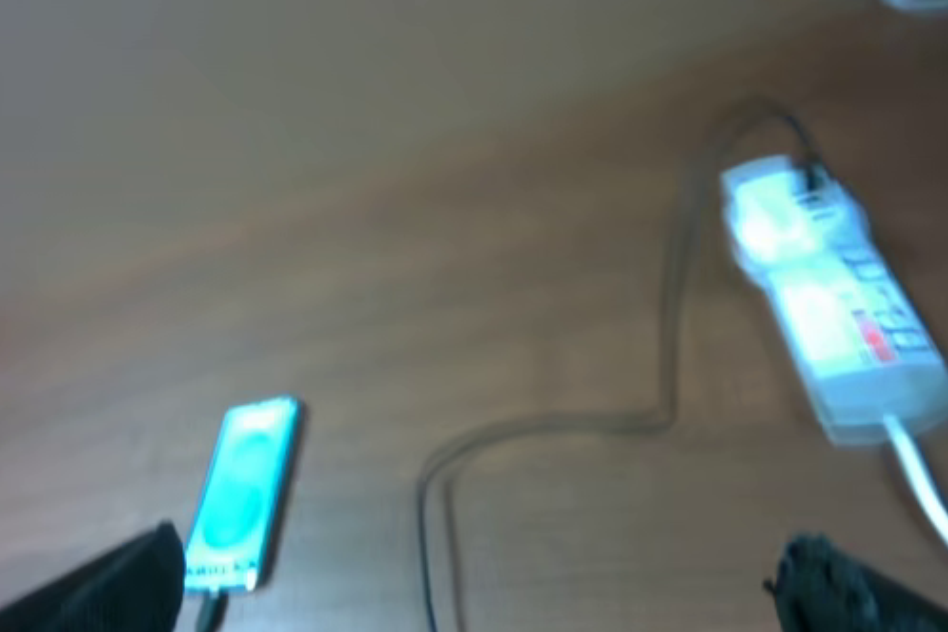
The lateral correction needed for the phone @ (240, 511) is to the left.
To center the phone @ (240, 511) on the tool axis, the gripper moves 173 millimetres left and 224 millimetres down.
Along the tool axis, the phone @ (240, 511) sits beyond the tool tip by 273 millimetres.
